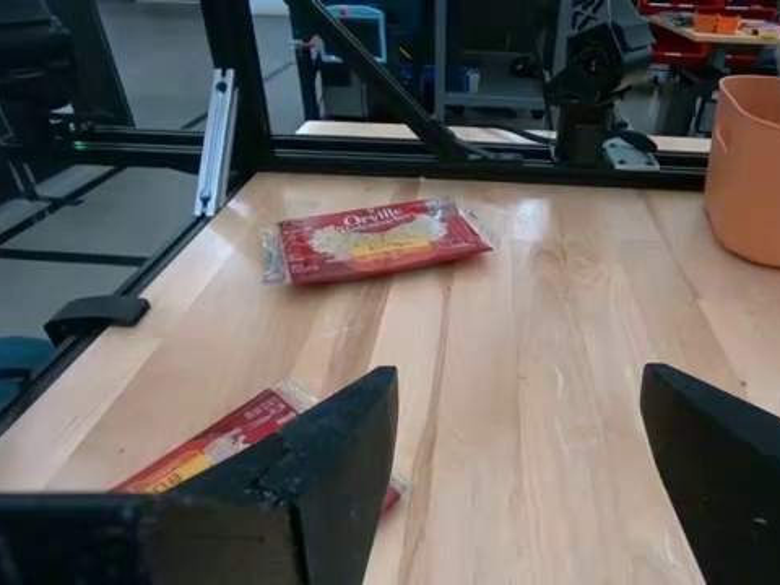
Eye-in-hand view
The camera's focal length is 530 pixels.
Prompt: What's the left-right and up-down distance between where the gripper is pointing and the snack wrapper seen at [281, 400]?
Response: Left 11.2 cm, down 9.9 cm

Prompt: How far must the end effector move forward until its tips are level with the snack wrapper seen at [281, 400]?
Response: 15.2 cm

Prompt: Figure out whether the red popcorn bag seen at [402, 236] lies left or right of the hand.
Response: Left

Prompt: Please report the distance between the lens and the red popcorn bag seen at [402, 236].
Response: 42.7 cm

